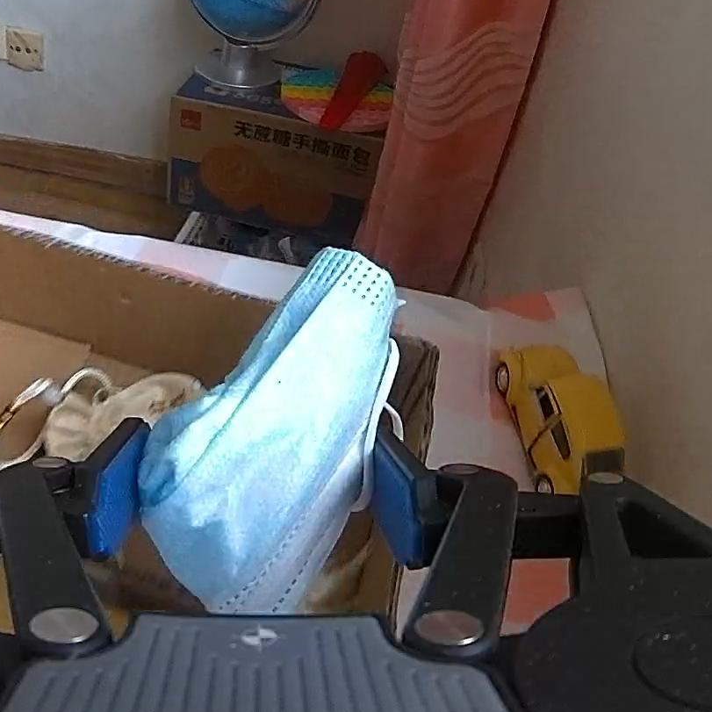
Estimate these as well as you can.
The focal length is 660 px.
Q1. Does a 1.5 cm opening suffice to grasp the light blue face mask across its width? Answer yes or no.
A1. No.

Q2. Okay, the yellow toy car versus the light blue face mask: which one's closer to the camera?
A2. The light blue face mask.

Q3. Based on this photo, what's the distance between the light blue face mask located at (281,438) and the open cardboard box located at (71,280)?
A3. 20.9 cm.

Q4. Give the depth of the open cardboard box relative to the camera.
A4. 30.6 cm.

